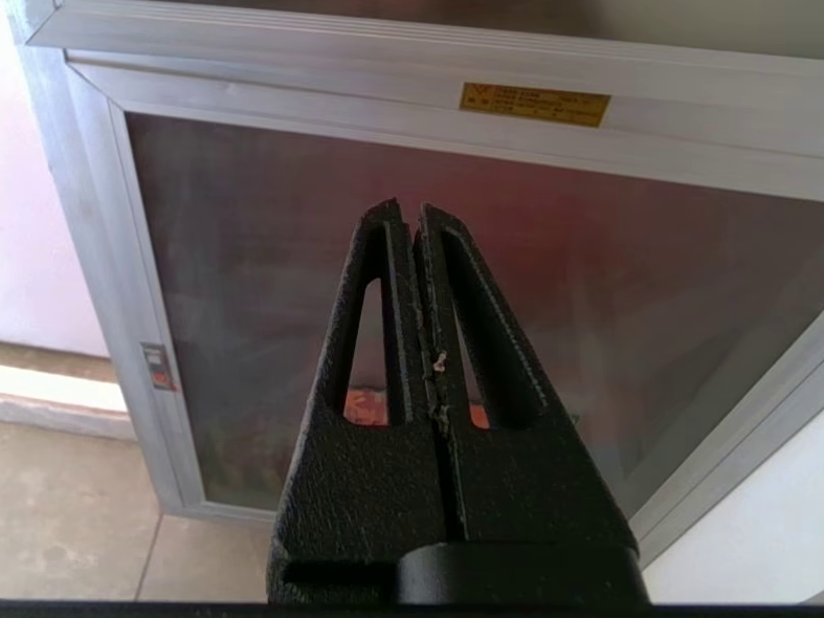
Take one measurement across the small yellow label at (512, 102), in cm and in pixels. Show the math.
Real size ≈ 8.9 cm
Opposite edges: (461, 98), (606, 111)
Size in pixels = √((606 − 461)² + (111 − 98)²) = 146 px
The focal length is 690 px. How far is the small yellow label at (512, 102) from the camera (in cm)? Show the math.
Distance from the camera = focal length × real size / size in pixels = 690 × 8.9 / 146 = 42.1 cm
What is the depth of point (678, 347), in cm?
57.0
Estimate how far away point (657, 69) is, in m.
0.396
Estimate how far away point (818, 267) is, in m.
0.485
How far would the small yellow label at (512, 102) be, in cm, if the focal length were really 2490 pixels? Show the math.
Distance from the camera = focal length × real size / size in pixels = 2490 × 8.9 / 146 = 151.8 cm
